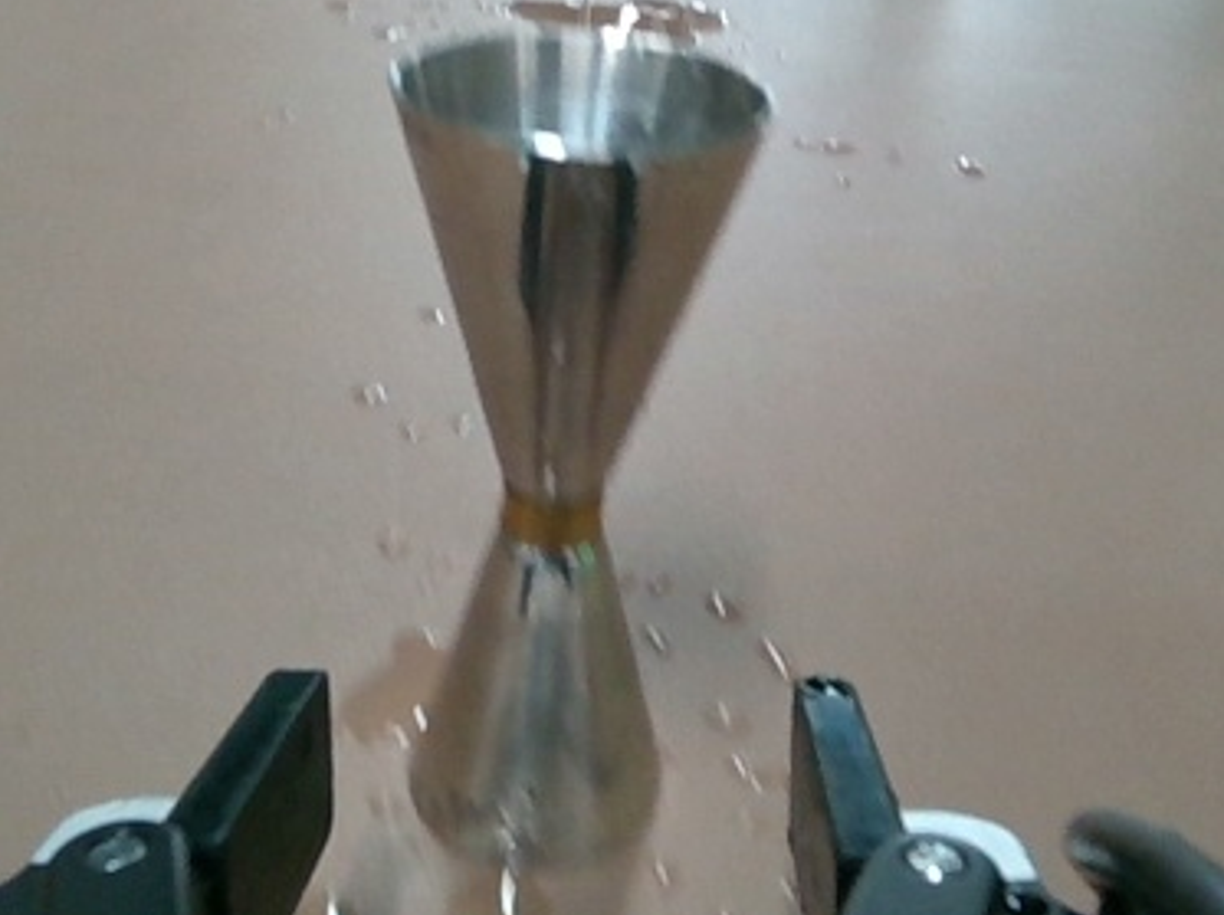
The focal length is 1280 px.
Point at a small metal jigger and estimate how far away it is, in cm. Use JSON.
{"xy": [579, 152], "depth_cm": 13.6}
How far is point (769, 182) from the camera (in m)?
0.470
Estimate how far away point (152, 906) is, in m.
0.106
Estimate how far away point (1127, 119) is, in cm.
58.6
